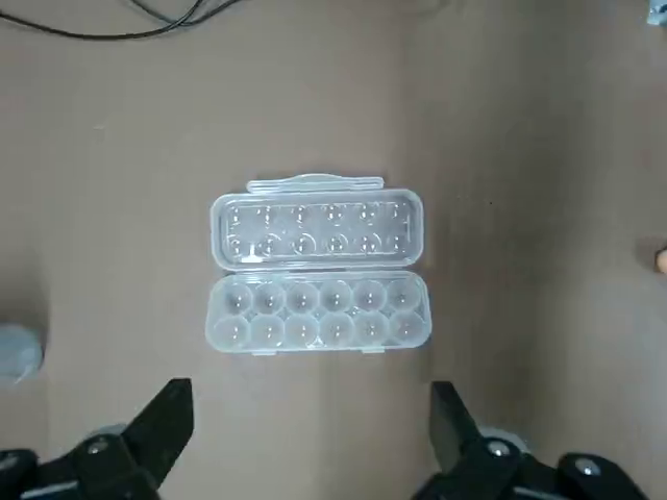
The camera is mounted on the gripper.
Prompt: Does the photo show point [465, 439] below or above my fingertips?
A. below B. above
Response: A.

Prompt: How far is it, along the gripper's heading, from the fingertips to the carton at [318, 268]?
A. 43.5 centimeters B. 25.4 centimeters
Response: A.

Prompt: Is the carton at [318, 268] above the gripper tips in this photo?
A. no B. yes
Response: B.

